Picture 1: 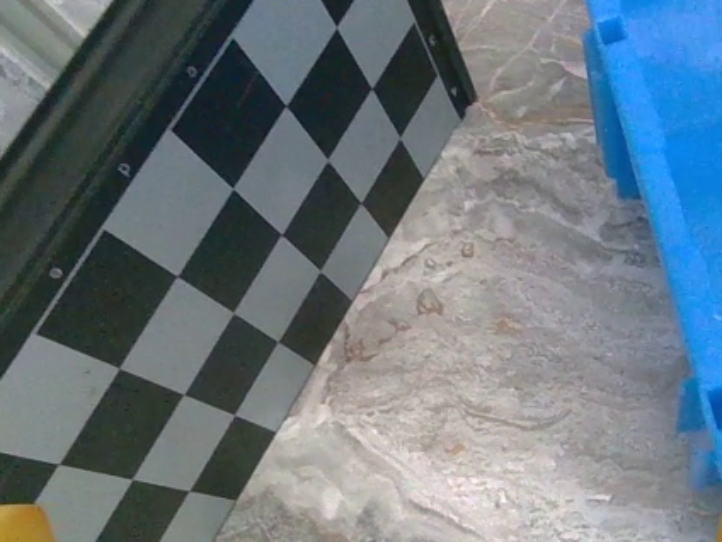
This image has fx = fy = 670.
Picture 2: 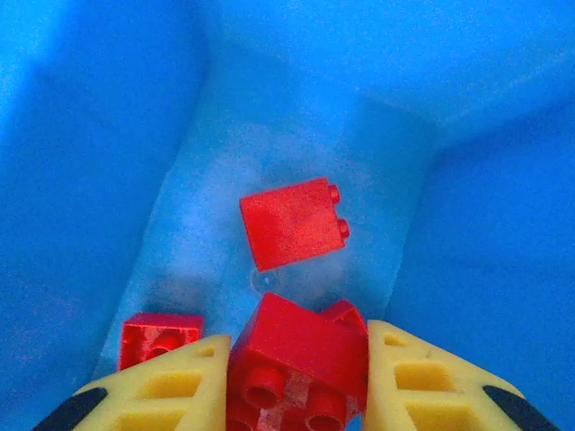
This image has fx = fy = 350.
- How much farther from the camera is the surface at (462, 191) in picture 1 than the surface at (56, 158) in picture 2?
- 28.1 cm
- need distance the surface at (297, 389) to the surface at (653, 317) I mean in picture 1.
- about 17.7 cm
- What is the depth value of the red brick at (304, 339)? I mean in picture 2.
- about 8.0 cm
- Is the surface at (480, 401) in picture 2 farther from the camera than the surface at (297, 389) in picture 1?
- no
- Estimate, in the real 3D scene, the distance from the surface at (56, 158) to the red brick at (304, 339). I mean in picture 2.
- about 7.1 cm
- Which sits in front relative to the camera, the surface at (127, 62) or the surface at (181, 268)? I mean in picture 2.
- the surface at (127, 62)
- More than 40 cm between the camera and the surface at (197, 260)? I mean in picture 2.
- no
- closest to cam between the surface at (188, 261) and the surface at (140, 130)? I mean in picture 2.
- the surface at (140, 130)
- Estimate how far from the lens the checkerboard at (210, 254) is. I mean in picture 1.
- about 26.2 cm
